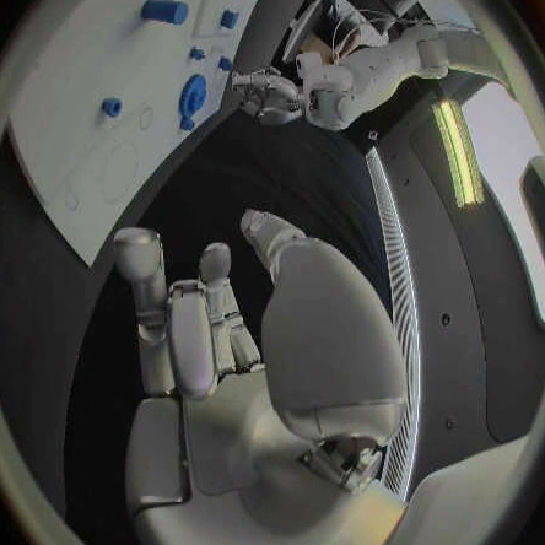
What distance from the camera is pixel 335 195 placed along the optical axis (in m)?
1.27

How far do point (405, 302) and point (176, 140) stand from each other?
1.62 m

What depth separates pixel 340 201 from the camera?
128.4cm

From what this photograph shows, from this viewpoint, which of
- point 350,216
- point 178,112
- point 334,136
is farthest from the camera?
point 334,136

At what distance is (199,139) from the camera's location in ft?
1.04

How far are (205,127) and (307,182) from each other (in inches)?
36.32

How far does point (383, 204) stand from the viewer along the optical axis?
1.77 metres

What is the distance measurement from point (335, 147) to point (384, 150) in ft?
4.13

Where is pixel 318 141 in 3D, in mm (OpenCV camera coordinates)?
(486, -1087, 1496)

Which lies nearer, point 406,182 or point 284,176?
point 284,176

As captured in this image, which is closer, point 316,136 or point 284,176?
point 284,176

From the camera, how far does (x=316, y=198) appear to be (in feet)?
3.60

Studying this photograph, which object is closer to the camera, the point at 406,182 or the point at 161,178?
the point at 161,178

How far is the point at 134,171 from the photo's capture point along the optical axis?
155mm

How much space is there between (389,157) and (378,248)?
60.81 inches

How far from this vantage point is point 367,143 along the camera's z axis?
8.191ft

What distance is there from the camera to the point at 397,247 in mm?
1397

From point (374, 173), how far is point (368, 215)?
1.11 m

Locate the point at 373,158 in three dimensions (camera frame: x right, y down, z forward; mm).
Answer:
(1760, -1569, 2324)

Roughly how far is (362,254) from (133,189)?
1.39 m

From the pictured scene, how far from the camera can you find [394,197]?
5.407 ft

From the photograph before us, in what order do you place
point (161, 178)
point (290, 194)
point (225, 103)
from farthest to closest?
point (290, 194) > point (225, 103) > point (161, 178)

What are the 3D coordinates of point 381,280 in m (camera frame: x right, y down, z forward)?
(0.952, 0.054, 1.283)
